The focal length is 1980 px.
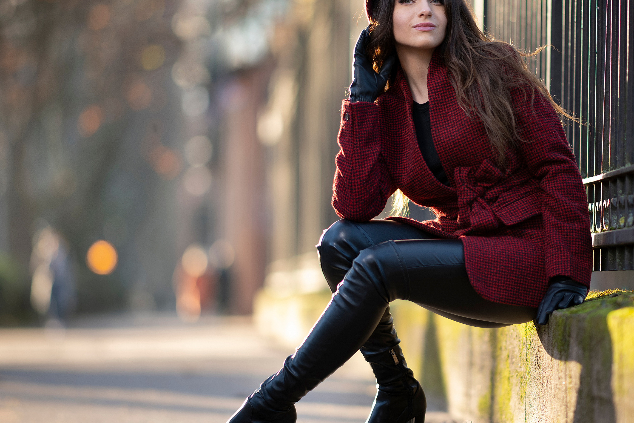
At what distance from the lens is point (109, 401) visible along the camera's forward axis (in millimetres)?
11773

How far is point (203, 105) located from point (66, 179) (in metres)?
11.0

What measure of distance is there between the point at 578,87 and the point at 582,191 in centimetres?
136

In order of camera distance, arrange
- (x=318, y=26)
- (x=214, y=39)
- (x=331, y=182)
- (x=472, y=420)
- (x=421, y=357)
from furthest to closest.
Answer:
1. (x=214, y=39)
2. (x=318, y=26)
3. (x=331, y=182)
4. (x=421, y=357)
5. (x=472, y=420)

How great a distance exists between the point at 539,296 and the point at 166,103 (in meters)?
62.2

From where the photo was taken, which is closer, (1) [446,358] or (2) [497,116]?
(2) [497,116]

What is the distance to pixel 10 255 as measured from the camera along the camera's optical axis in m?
47.0

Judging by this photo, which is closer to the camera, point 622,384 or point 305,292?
point 622,384

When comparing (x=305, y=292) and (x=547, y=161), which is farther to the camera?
(x=305, y=292)

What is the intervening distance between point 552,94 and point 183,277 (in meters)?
54.1

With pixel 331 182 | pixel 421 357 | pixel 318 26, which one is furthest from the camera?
pixel 318 26

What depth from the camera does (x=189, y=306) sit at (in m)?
53.4

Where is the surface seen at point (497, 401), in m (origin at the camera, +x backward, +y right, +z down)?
(-7.51, 0.69, 0.72)

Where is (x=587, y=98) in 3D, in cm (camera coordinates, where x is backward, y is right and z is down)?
(-717, 98, -41)

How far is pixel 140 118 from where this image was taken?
6381 cm

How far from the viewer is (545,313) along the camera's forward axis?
612 cm

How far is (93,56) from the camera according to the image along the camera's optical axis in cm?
4505

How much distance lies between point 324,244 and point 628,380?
2.00 m

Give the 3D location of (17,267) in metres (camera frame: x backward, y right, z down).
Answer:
(-45.84, -6.92, 1.29)

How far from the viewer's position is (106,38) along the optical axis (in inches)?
1725

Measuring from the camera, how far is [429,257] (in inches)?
242

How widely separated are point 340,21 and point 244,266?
23.9m

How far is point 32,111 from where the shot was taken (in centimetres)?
4264
